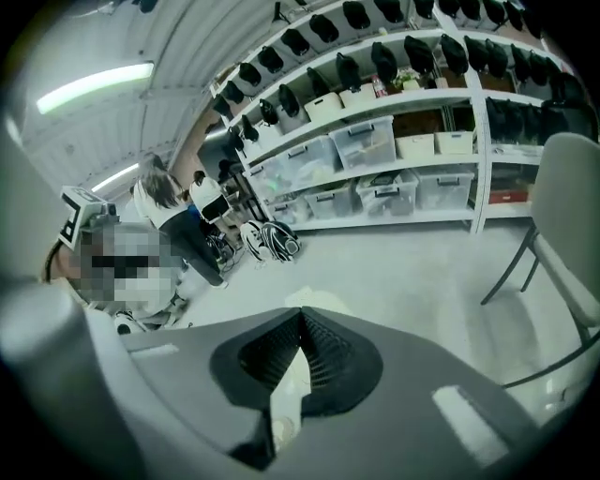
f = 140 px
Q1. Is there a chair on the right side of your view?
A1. Yes, there is a chair on the right.

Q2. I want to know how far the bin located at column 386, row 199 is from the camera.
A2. 90.3 centimetres.

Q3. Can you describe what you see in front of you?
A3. I see a room with a pale floor, white shelves holding clear plastic containers and rows of dark objects, a few people on the left, and my gripper in the foreground.

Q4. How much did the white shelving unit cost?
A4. I can't tell from the photo.

